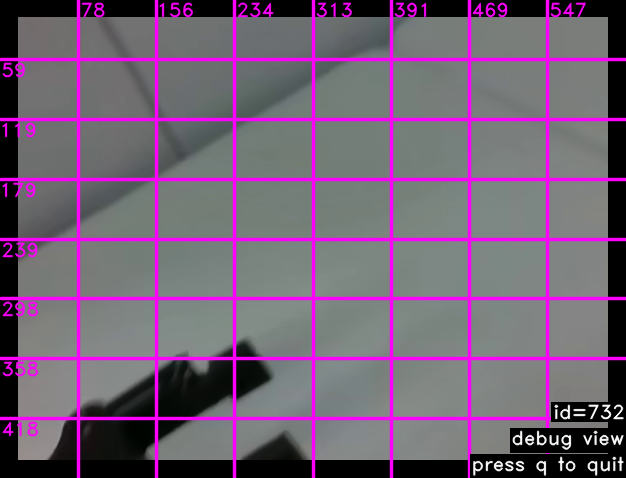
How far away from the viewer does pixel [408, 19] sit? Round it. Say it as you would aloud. Seventy-one centimetres.
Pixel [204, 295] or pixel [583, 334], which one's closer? Pixel [583, 334].
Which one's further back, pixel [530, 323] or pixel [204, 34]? Pixel [204, 34].
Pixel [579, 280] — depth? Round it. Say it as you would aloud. Forty-five centimetres.
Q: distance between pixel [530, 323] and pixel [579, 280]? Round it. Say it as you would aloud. Four centimetres.
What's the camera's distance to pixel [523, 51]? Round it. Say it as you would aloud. Sixty-two centimetres.
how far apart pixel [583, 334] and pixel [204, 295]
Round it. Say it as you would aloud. Twenty-four centimetres.
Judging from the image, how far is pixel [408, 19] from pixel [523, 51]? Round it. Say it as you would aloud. Thirteen centimetres.
